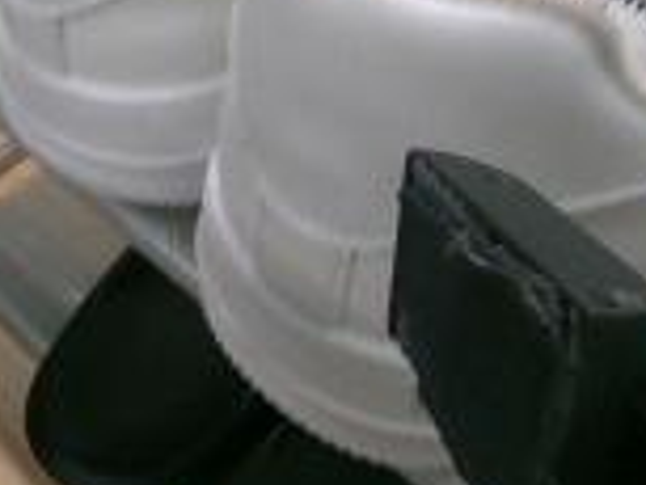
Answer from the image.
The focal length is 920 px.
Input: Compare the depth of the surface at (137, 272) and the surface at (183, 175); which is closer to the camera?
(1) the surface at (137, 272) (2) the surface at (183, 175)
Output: 2
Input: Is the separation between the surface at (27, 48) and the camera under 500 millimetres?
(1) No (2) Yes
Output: 2
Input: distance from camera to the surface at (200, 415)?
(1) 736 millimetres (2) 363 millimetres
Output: 2
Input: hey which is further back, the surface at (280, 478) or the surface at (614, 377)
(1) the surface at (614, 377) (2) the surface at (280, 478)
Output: 2
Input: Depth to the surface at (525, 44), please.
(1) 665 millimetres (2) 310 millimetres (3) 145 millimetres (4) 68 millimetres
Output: 3
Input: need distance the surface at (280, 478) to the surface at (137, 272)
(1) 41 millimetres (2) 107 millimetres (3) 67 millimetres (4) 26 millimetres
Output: 2
